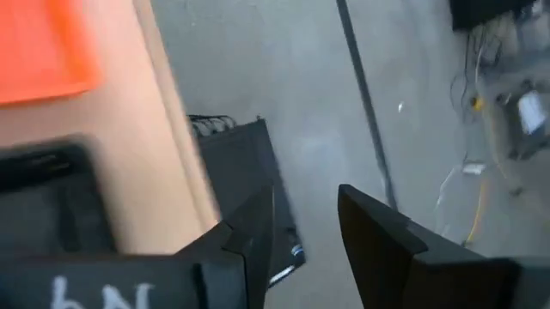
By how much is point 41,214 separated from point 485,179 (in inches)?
105.29

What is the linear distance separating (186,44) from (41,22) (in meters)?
0.931

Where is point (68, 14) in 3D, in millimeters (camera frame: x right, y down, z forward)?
(-222, -152, 296)

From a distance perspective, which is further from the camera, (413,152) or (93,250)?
(413,152)

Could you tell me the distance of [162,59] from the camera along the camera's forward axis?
1.116 feet

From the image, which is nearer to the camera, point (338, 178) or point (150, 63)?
point (150, 63)

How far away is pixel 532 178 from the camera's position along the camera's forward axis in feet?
8.163

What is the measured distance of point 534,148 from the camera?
7.100 feet

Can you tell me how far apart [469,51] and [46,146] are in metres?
2.630

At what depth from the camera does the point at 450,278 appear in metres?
0.048

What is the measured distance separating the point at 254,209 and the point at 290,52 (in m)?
1.400

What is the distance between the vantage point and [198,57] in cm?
117.0

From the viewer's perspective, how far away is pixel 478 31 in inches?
79.42

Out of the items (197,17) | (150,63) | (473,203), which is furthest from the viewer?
(473,203)

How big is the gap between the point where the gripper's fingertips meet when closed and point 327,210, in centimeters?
139.1

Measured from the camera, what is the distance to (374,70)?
1.641 metres

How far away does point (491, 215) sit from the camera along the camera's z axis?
7.133 ft

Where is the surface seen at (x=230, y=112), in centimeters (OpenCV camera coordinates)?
(-19.2, -18.6, 122.5)

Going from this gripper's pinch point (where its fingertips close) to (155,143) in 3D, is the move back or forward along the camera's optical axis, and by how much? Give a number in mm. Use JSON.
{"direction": "forward", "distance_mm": 222}

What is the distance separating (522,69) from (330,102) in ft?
5.392

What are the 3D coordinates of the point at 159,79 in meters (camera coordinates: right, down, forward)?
(-0.140, -0.092, 0.337)

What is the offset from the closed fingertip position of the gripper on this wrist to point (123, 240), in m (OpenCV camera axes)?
(-0.179, 0.077, 0.200)

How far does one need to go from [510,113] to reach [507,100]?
11.9cm

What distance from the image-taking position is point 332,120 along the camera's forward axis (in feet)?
4.885

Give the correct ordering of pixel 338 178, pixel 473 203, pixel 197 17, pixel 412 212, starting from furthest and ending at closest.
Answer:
pixel 473 203 → pixel 412 212 → pixel 338 178 → pixel 197 17

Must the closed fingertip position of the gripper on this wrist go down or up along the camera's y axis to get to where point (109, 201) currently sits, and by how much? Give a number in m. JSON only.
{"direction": "down", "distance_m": 0.032}
